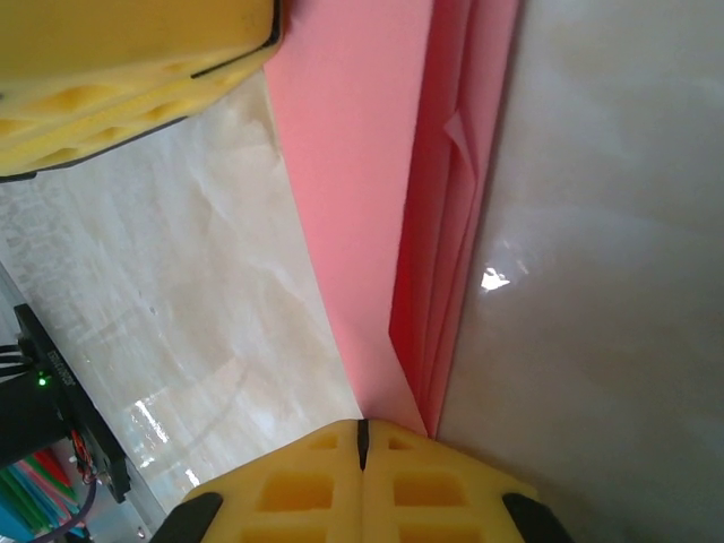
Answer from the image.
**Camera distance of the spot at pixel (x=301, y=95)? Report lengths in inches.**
It's about 3.0in away.

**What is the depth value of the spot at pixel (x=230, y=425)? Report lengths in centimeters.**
It's roughly 15.3cm from the lens.

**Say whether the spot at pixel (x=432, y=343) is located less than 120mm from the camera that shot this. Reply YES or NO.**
YES.

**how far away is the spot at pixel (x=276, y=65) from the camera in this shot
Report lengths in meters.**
Close to 0.075m.

